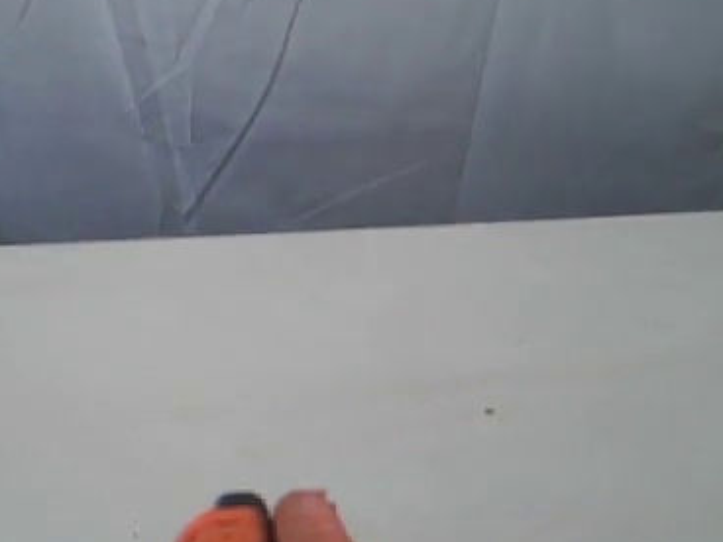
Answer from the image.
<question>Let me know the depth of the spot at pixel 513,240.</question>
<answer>around 29.4 in</answer>
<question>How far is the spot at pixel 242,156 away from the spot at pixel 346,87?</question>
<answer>around 4.2 in</answer>
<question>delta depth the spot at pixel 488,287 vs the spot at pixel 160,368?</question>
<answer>around 4.3 in</answer>
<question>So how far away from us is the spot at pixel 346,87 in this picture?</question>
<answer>around 31.8 in</answer>
